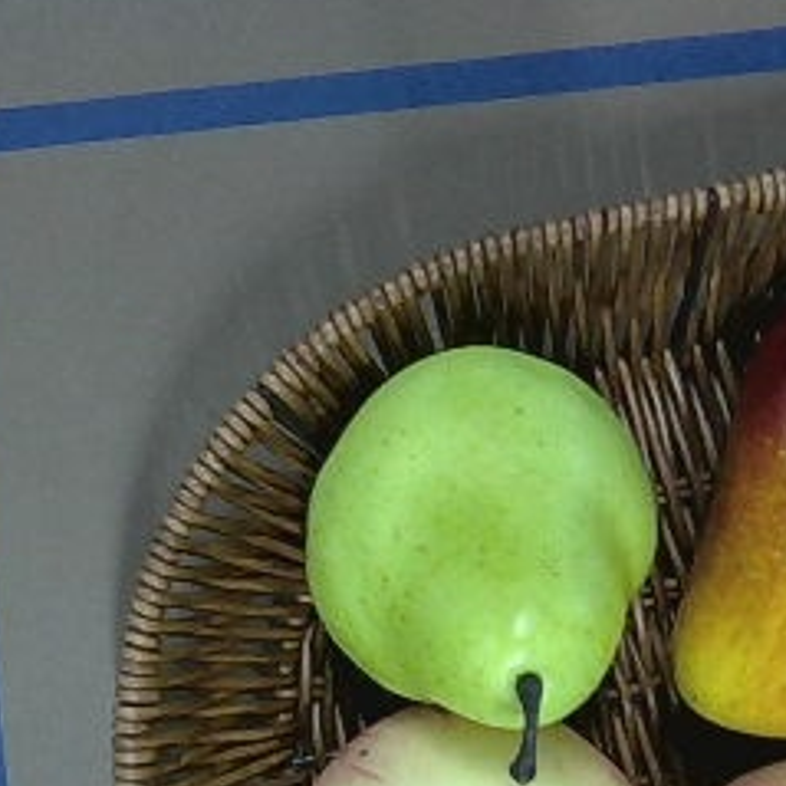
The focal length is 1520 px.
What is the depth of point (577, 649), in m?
0.279
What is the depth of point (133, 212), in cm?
36.5
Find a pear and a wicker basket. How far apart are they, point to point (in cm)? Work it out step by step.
Pear: at (485, 501), depth ≈ 29.1 cm
Wicker basket: at (652, 291), depth ≈ 34.1 cm
Difference in the image plane ≈ 6.7 cm
Depth difference = 34.1 - 29.1 = 5.0 cm
Total distance = √(difference in the image plane² + depth difference²) = √(6.7² + 5.0²) = 8.4 cm
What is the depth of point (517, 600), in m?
0.280
